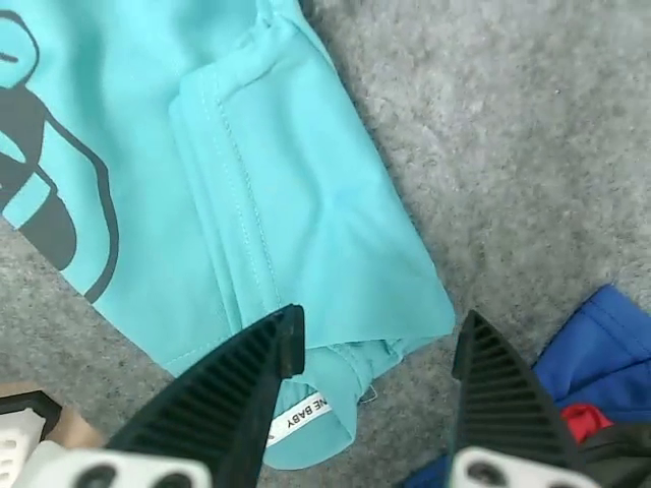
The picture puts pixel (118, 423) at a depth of 21.8 centimeters.
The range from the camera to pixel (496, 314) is 23.0 centimeters.
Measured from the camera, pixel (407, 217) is 20.4 centimeters away.
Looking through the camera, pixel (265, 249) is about 20.3 centimeters away.
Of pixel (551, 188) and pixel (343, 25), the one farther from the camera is pixel (551, 188).
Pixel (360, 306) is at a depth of 20.6 centimeters.
